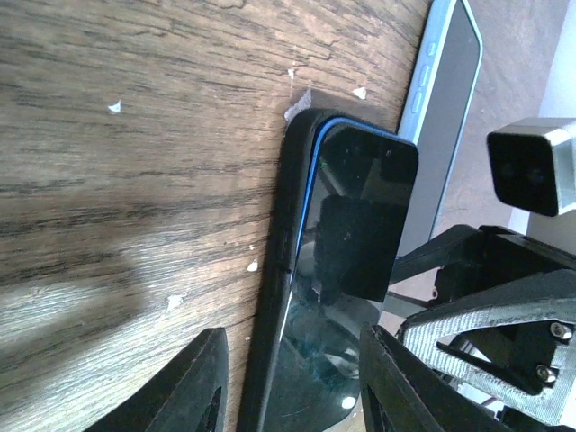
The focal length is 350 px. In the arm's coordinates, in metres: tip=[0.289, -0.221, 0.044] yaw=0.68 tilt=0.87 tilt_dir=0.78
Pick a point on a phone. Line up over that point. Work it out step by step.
Phone: pixel (346, 175)
Spot straight below the gripper: (209, 299)
Error right in the image ≈ 0.055 m
Error up in the image ≈ 0.034 m
Image right, in the arm's axes = (cos(yaw), sin(yaw)) = (cos(0.68), sin(0.68)) = (0.778, 0.629)
Image up, in the arm's axes = (-sin(yaw), cos(yaw)) = (-0.629, 0.778)
Move = error right × image right + error up × image up = 0.055 × (0.778, 0.629) + 0.034 × (-0.629, 0.778) = (0.021, 0.061) m
Goal = tip + move = (0.289, -0.221) + (0.021, 0.061) = (0.310, -0.160) m
Length of the move = √(0.021² + 0.061²) = 0.065 m
Lined up before the move (within 0.02 m)? 0.065 ≥ 0.02, so no
